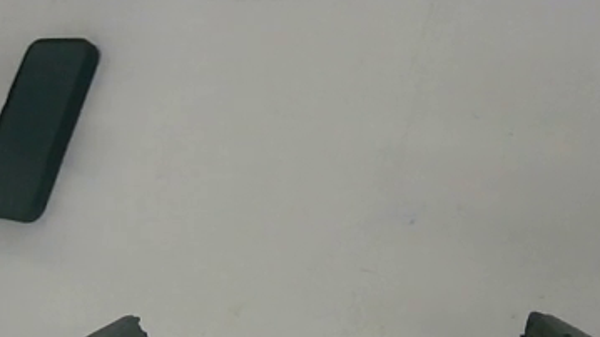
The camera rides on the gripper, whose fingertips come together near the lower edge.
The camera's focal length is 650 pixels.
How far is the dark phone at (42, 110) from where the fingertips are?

17.1 inches

